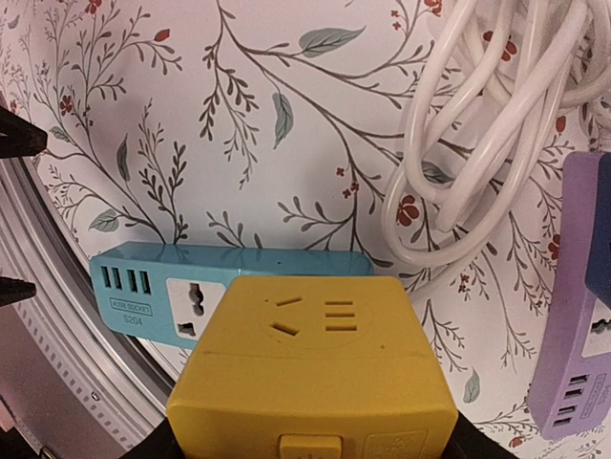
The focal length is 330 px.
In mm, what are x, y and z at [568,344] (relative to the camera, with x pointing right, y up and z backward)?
(128, -57, -117)

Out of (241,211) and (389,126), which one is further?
(241,211)

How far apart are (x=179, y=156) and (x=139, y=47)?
0.076 m

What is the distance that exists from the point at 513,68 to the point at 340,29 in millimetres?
85

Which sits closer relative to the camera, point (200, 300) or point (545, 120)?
point (545, 120)

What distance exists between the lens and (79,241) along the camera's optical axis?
0.200 m

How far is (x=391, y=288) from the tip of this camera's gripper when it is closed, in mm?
42

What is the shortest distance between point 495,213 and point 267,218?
0.107 m

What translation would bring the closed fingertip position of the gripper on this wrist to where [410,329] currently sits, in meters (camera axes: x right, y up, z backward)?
(0.025, 0.027, 0.016)

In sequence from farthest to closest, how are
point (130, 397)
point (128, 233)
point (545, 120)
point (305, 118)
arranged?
point (130, 397)
point (128, 233)
point (305, 118)
point (545, 120)

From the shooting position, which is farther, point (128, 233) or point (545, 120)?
point (128, 233)

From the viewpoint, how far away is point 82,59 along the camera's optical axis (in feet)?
0.552

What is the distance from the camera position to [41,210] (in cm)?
22.0

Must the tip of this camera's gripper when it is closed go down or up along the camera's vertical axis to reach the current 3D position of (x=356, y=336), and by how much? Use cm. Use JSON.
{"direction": "up", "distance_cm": 2.7}

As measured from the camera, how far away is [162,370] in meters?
0.227

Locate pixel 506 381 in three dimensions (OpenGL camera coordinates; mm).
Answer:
(119, -91, -154)

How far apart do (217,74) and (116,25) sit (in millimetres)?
92

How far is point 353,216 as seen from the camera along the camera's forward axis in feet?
0.505

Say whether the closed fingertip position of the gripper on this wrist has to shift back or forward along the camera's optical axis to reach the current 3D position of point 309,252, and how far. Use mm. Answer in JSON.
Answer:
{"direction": "forward", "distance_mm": 64}

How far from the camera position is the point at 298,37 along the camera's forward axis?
14.0 centimetres

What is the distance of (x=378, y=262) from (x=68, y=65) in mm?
248

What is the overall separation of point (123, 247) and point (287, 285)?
0.129 meters

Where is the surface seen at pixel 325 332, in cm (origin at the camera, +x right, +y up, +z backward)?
(0.4, -2.6, -7.7)

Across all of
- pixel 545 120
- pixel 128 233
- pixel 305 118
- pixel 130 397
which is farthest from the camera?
pixel 130 397

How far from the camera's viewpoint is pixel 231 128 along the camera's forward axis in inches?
6.19

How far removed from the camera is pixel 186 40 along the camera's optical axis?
151mm

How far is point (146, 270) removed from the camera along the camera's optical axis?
0.152 metres
